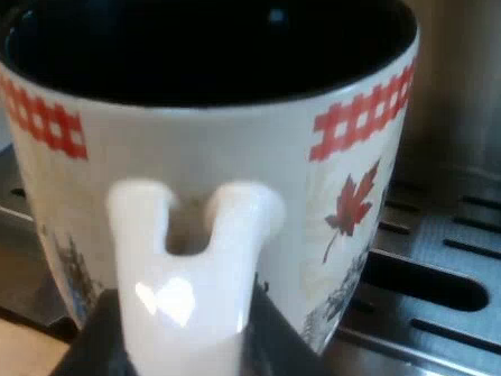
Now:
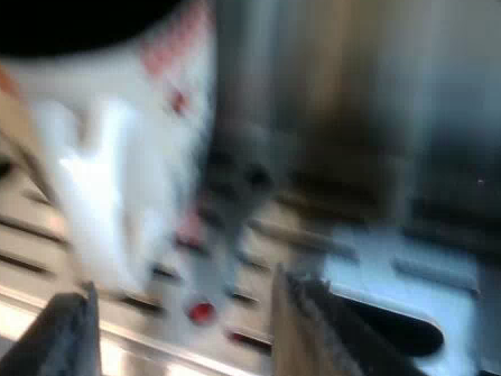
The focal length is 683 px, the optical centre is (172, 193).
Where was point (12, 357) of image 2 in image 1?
on the gripper
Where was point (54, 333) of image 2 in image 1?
on the gripper
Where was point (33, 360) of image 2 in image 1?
on the gripper
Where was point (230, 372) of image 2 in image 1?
hidden
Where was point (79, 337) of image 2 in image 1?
on the gripper
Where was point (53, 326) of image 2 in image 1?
on the gripper
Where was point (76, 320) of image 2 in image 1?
on the gripper
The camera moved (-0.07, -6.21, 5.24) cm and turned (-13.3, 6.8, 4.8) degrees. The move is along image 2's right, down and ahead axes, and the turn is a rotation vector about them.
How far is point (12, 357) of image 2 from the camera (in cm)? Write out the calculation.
Match in image 1: it moves with the camera, so can't triangulate
Estimated depth ≈ 9.5 cm
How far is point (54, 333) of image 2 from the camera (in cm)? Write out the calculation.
Match in image 1: it moves with the camera, so can't triangulate
Estimated depth ≈ 10.2 cm
